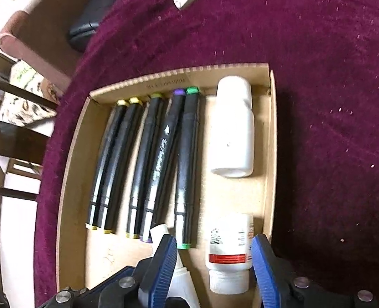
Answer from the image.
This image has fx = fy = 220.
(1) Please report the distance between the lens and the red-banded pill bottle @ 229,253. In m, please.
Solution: roughly 0.137 metres
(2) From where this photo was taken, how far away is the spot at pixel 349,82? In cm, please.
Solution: roughly 16.7 centimetres
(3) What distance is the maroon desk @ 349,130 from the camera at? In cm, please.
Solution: roughly 15.6 centimetres
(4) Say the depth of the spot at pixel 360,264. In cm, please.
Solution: roughly 11.9 centimetres
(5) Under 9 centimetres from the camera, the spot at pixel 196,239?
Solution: no
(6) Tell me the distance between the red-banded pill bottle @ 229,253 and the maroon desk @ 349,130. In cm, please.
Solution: roughly 14.6 centimetres
